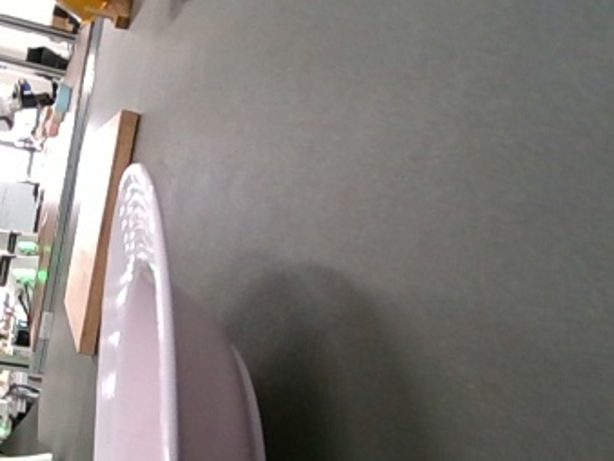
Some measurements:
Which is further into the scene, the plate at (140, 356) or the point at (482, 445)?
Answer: The plate at (140, 356).
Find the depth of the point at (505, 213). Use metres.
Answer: 0.141 m.
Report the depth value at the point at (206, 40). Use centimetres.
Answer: 43.1 cm.
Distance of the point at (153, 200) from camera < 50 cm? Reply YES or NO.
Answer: YES.
